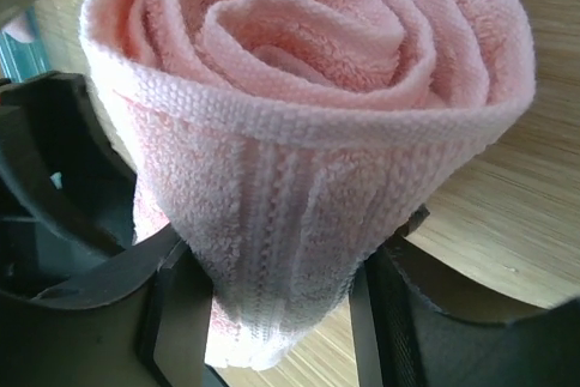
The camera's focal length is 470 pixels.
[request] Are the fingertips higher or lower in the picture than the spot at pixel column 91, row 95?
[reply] Lower.
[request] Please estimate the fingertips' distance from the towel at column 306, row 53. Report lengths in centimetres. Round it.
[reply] Roughly 7 cm.
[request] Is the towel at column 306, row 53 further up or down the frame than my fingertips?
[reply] Up.
